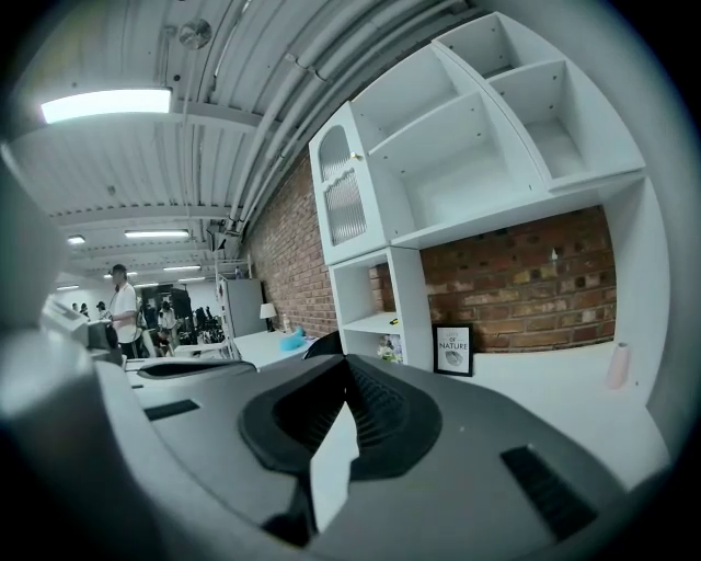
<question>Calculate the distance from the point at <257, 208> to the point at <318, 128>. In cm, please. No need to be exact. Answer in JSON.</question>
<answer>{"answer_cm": 171}</answer>
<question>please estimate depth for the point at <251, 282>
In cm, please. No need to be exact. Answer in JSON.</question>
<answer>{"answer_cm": 224}</answer>
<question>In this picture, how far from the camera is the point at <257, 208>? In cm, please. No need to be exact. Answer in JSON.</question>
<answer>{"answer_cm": 238}</answer>
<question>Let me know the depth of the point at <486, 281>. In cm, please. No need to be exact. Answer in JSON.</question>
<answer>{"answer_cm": 51}</answer>
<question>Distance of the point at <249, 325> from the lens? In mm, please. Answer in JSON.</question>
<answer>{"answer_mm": 2101}</answer>
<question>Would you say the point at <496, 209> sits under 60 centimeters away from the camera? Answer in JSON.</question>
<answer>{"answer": true}</answer>
